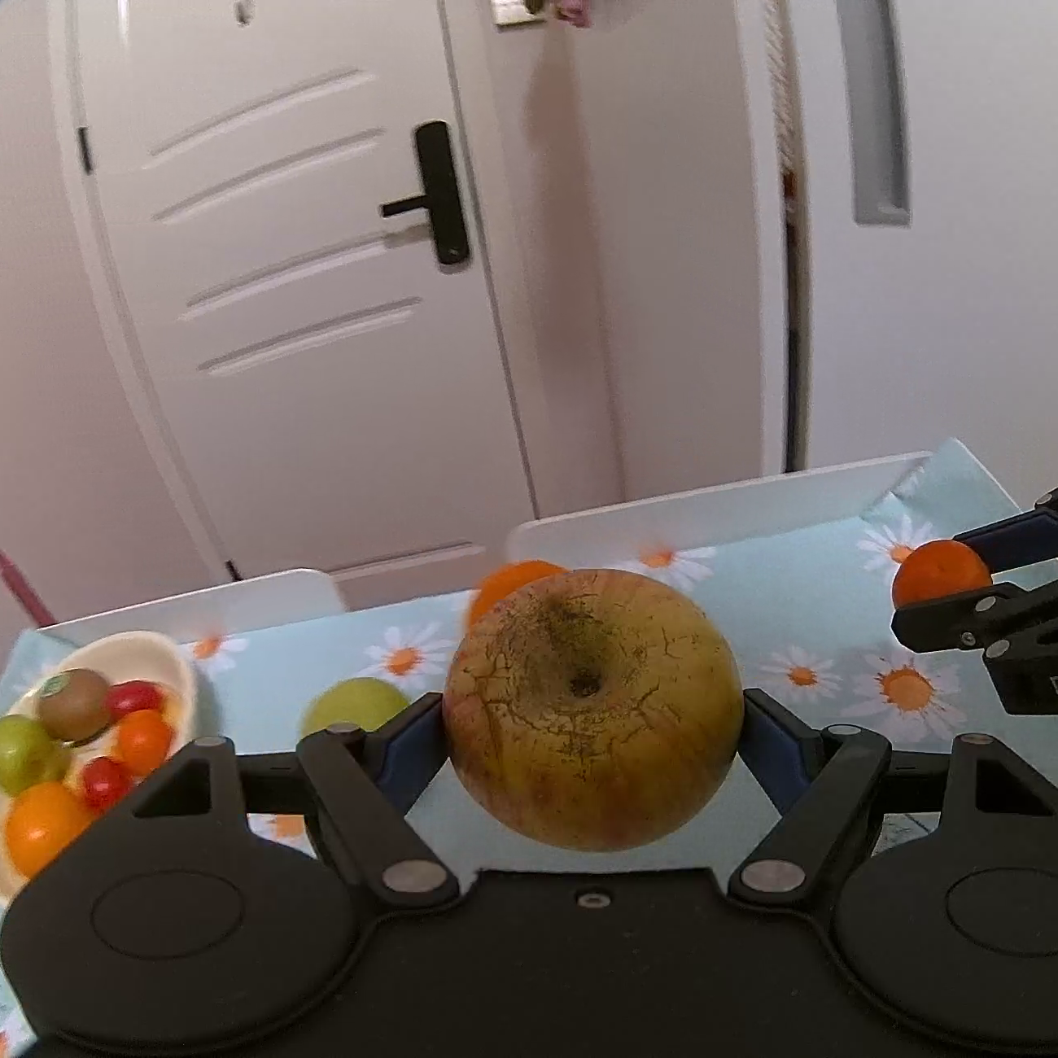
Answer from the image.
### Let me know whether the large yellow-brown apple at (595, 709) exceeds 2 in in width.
Yes

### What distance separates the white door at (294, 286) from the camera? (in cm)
Around 96.3 cm

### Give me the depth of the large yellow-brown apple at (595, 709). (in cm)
Around 11.9 cm

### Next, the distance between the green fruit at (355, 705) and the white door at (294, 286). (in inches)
Around 41.5 in

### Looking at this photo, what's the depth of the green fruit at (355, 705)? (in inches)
Around 8.8 in

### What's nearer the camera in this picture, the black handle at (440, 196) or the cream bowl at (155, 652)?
The cream bowl

